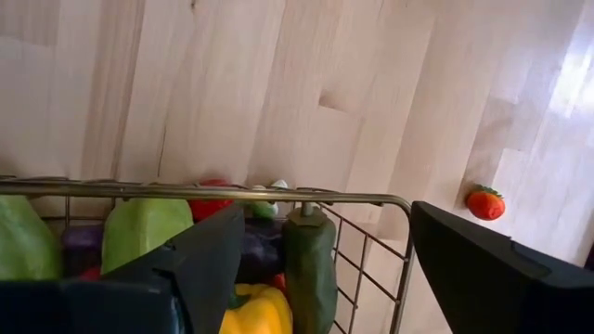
Which direction in the image, down or up, should the dark green pepper seen at [308, 228] be moved toward the yellow pepper seen at [258, 311]?
=> down
If the robot picked up the red pepper seen at [205, 208], would it need to carry it left or right to reach the dark green pepper seen at [308, 228]?
=> right
As seen in the frame, should the yellow pepper seen at [258, 311] be carried up or down to reach the red pepper seen at [205, 208]?
=> up
The yellow pepper seen at [258, 311] to the right of the gripper?
=> no
Can you tell me whether moving the gripper 0.03m forward would bring its fingertips beyond the yellow pepper seen at [258, 311]?
=> no
